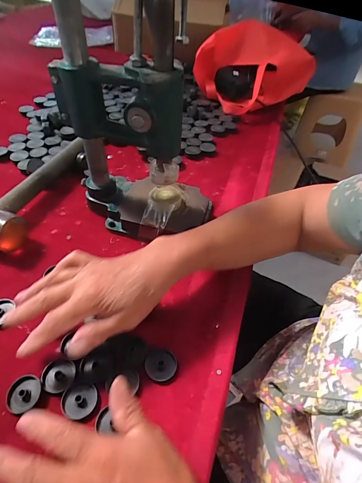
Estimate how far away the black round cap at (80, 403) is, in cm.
29.3
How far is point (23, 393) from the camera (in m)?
0.289
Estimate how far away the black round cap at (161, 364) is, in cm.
31.9
